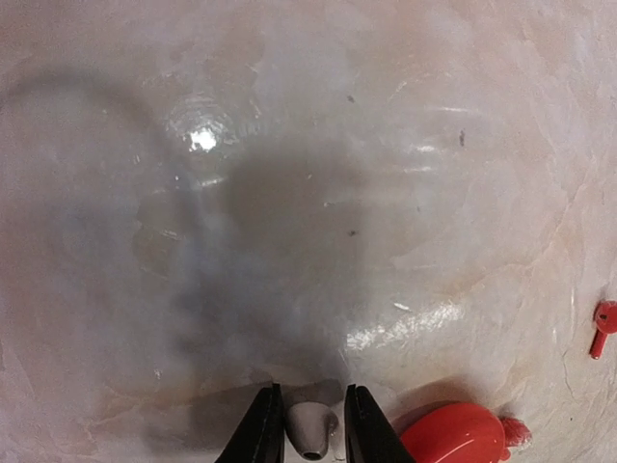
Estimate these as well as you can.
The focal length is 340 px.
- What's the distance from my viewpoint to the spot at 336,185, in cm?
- 9.0cm.
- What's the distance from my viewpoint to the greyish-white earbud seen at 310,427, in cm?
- 8.9cm.
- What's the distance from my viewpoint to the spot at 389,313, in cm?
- 9.8cm.
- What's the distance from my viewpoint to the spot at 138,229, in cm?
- 8.2cm.
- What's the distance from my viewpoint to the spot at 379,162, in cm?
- 9.1cm.
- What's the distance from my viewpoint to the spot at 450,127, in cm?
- 9.4cm.
